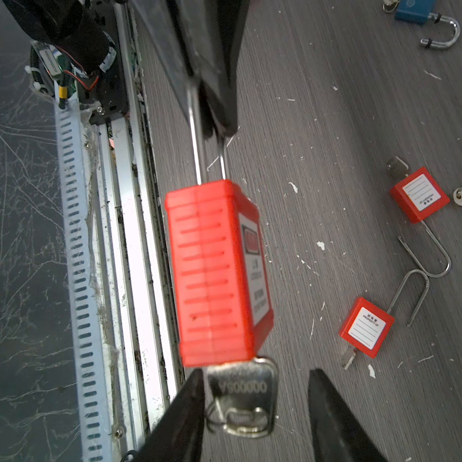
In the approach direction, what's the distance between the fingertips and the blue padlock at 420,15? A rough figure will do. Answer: ~13 inches
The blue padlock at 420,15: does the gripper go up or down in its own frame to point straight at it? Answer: up
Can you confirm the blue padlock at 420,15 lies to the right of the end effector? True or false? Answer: true
